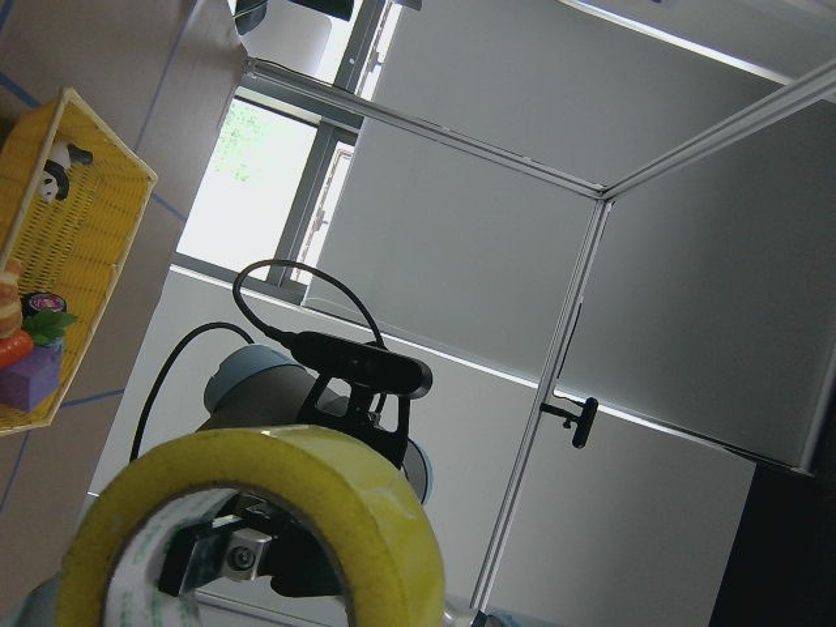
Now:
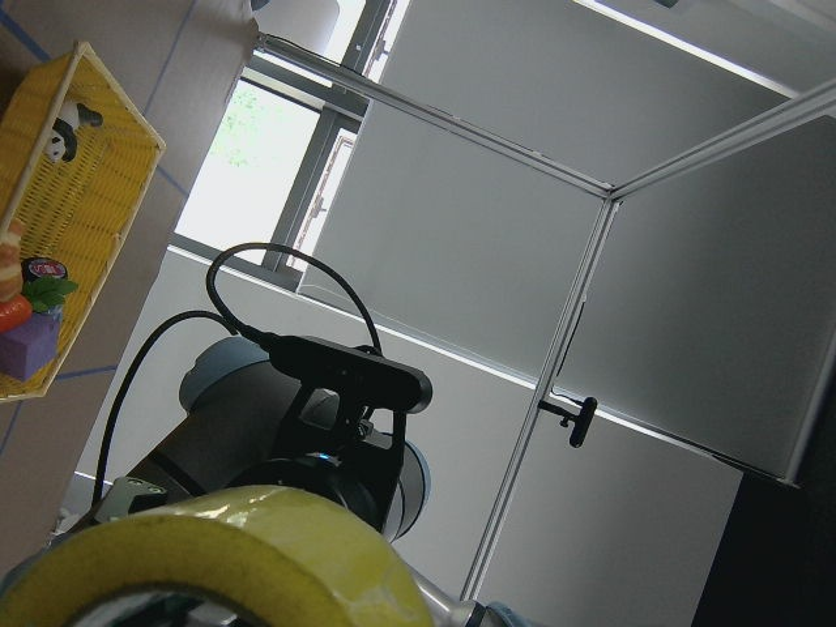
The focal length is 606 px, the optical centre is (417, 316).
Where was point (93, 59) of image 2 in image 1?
[79, 103]
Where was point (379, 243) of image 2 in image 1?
[380, 253]
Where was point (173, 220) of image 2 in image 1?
[172, 244]
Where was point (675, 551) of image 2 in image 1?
[691, 547]
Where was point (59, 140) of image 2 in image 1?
[51, 180]
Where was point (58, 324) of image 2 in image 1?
[59, 355]
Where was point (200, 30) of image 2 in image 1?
[187, 61]
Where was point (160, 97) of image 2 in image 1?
[150, 128]
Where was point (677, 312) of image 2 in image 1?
[681, 307]
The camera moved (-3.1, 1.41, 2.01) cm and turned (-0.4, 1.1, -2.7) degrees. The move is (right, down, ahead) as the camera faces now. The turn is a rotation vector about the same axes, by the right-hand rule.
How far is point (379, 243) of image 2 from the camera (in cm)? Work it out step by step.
Match in image 1: (380, 253)
Lens distortion: small
With the camera's turn undone = (380, 253) rotated by (0.4, -1.1, 2.7) degrees = (371, 247)
Disparity in x = 371 - 379 = -8 px, too small to triangulate
Depth by eye ≈ 256.3 cm
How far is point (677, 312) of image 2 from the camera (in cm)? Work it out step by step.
Match in image 1: (681, 307)
Lens distortion: small
With the camera's turn undone = (681, 307) rotated by (0.4, -1.1, 2.7) degrees = (668, 315)
Disparity in x = 668 - 677 = -9 px, too small to triangulate
Depth by eye ≈ 270.1 cm
